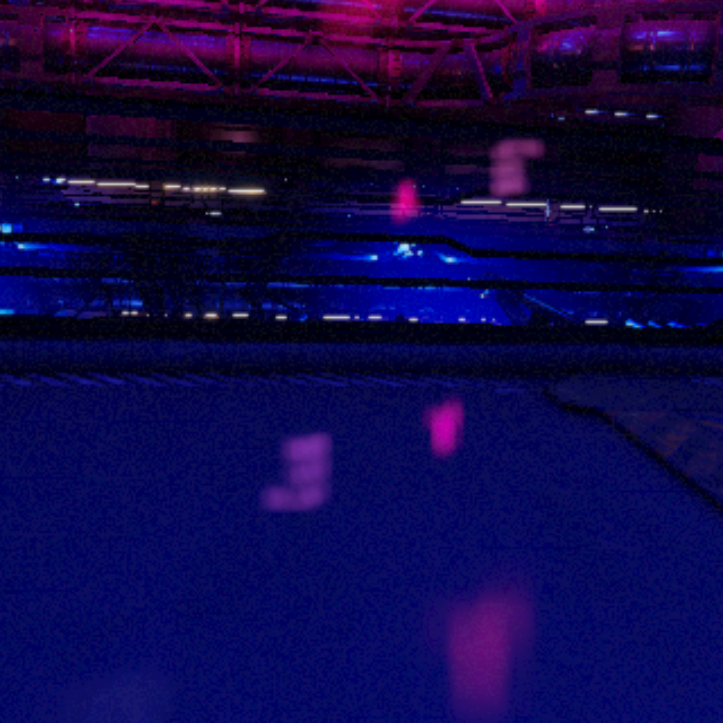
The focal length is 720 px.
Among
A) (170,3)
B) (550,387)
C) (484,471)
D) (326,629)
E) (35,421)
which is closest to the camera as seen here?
(326,629)

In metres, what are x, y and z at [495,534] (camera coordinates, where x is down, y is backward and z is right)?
(0.52, -2.27, 0.43)

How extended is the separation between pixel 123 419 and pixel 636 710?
7.74ft

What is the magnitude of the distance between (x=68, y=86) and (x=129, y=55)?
3313 millimetres

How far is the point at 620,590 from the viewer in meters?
1.97

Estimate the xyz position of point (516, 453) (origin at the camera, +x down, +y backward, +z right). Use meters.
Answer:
(0.36, -2.94, 0.64)

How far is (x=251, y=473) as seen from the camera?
269cm

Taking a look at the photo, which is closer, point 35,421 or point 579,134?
point 35,421

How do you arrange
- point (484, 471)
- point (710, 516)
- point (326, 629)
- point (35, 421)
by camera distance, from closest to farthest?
point (326, 629), point (710, 516), point (484, 471), point (35, 421)

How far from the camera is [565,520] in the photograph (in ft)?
7.76

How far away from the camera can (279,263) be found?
16802 mm

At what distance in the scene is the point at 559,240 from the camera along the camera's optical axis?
52.9ft

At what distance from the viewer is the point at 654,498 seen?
2543 mm

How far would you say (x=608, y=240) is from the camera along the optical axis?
16.3 m

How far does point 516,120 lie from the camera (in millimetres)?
27971

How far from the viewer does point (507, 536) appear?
2.26m

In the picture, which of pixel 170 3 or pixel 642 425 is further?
pixel 170 3

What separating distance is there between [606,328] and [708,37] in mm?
16011

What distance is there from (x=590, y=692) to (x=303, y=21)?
26276 millimetres

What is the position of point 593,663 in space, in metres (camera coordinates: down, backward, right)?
(0.68, -1.68, 0.54)

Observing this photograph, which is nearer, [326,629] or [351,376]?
[326,629]

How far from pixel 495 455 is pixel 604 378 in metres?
1.38

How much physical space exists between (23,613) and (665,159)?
30.7 m
